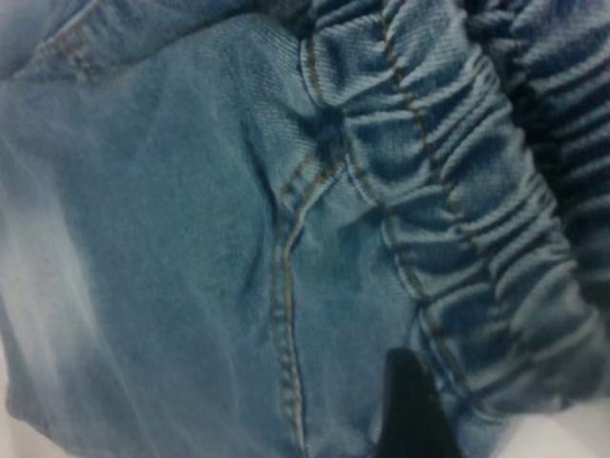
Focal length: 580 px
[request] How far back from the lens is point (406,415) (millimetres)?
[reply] 95 millimetres
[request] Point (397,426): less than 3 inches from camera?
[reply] No
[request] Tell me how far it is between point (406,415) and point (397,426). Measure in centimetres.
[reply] 0.3 centimetres
